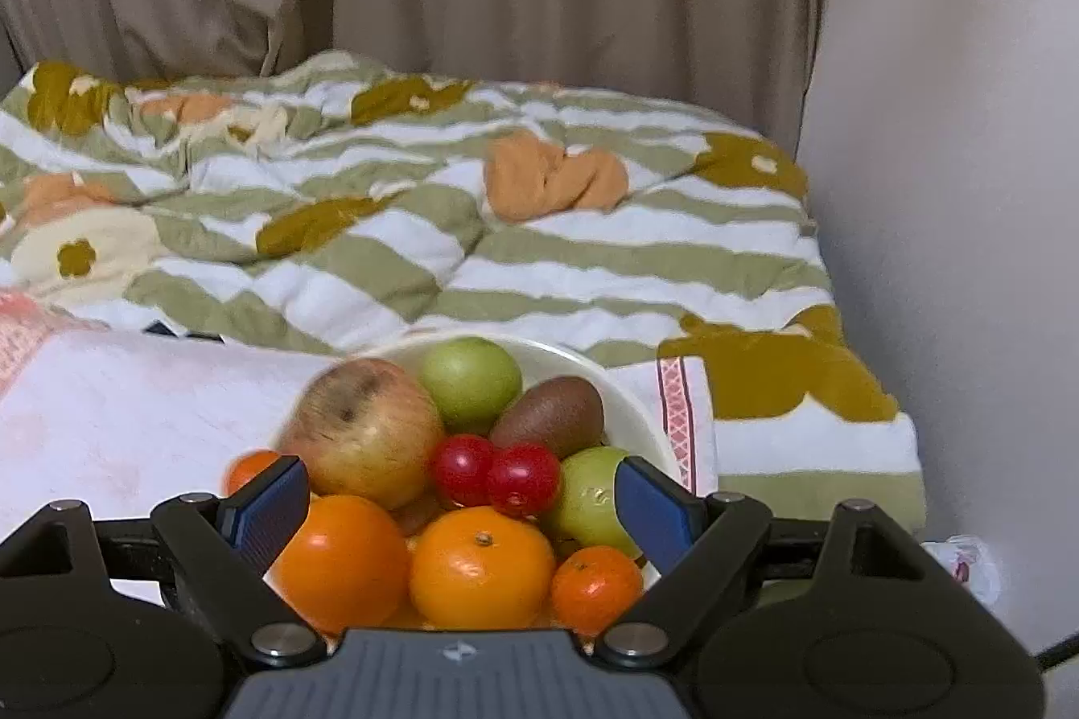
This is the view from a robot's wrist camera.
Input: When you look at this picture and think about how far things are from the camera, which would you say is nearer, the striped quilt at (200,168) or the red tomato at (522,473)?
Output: the red tomato
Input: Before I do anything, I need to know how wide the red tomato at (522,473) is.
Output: 2.9 cm
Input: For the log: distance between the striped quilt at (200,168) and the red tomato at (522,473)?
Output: 91.2 cm
